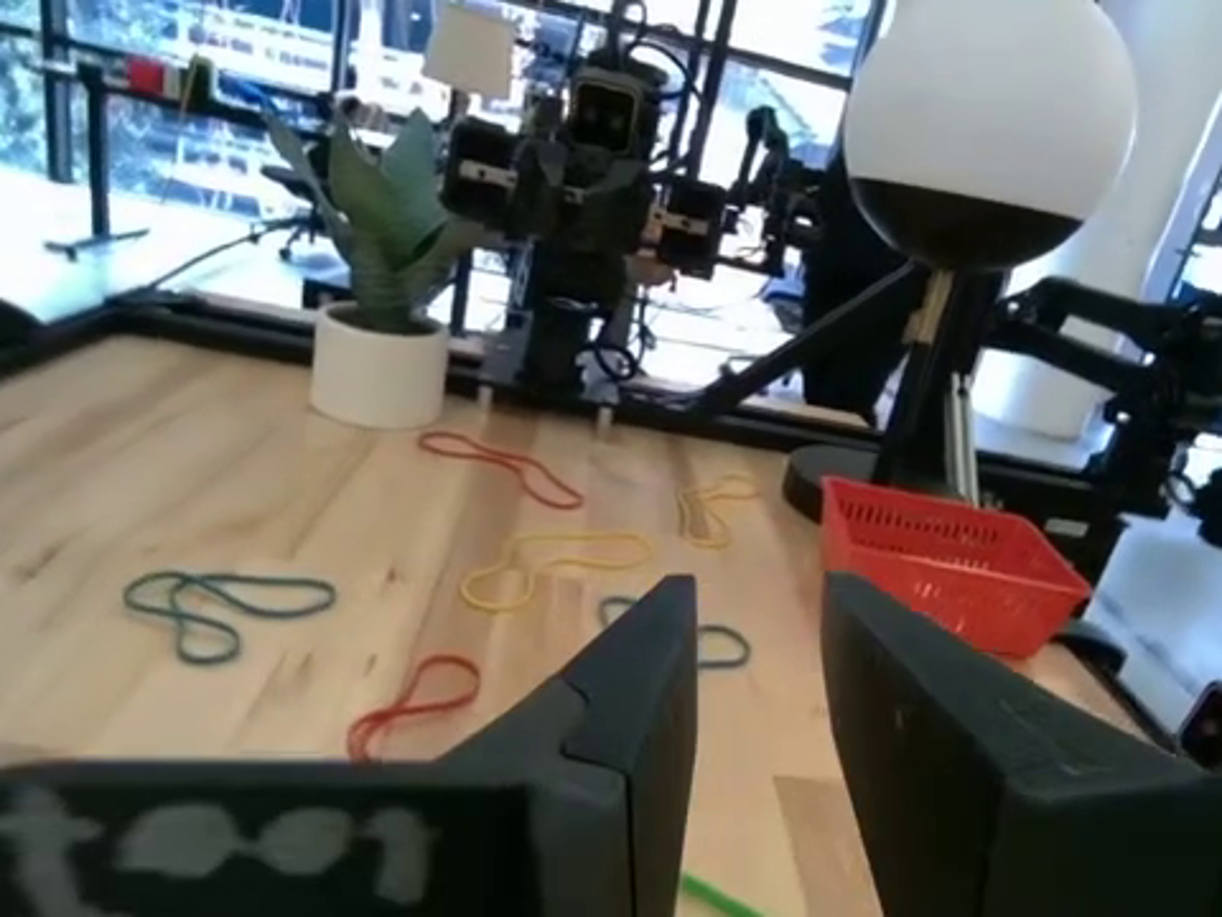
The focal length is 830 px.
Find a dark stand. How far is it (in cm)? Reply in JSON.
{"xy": [90, 75], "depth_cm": 326.2}
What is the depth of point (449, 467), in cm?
59.6
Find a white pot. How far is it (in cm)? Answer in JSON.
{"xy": [378, 370], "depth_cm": 61.4}
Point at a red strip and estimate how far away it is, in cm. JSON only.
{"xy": [464, 447], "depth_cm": 63.2}
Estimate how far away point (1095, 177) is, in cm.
53.9
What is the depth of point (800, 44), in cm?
351.7
